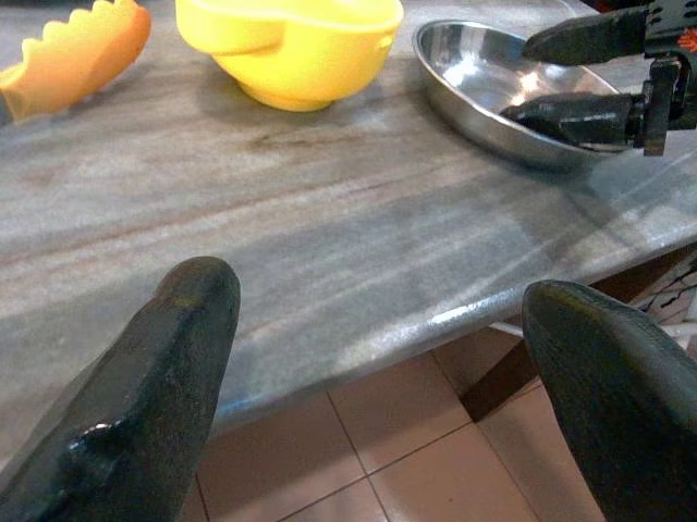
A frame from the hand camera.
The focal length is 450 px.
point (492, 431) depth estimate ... 91.3 cm
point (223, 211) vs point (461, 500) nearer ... point (223, 211)
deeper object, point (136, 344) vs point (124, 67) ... point (124, 67)
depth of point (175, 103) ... 21.3 cm
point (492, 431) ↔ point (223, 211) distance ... 88.9 cm
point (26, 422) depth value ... 11.4 cm
